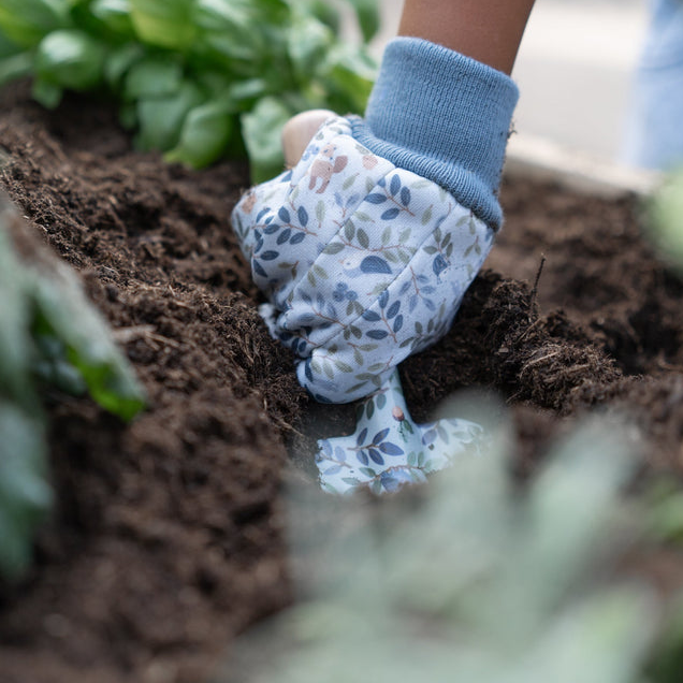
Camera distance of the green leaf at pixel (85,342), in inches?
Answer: Somewhere near 11.1 in.
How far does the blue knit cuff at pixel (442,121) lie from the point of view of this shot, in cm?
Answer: Around 37.9 cm.
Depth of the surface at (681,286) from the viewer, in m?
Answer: Estimated at 0.484 m.
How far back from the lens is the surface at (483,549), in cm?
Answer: Approximately 26.5 cm.
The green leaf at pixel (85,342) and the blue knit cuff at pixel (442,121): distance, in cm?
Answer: I'd say 14.7 cm.
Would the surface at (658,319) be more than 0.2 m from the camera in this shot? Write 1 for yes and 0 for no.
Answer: 1
